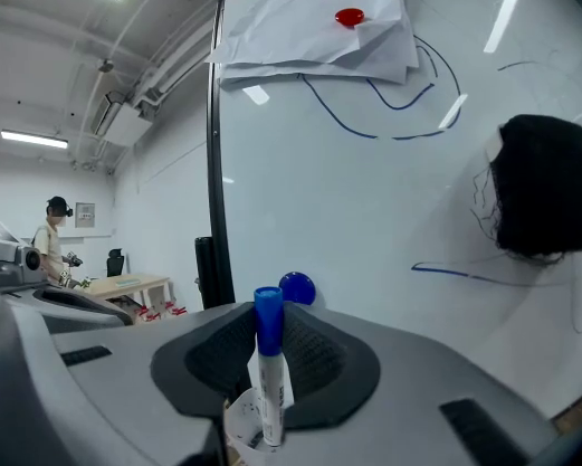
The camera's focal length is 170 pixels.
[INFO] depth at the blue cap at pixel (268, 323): 0.099 metres.
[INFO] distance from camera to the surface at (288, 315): 0.097 metres.
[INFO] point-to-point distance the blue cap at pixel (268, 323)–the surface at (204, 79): 2.571 metres.
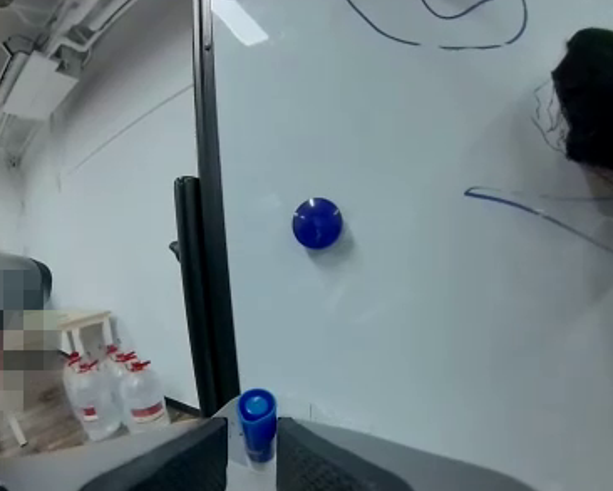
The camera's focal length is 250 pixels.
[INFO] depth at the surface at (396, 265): 0.143 metres.
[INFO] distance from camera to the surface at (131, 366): 1.170 metres.
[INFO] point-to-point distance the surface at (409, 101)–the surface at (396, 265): 0.093 metres.
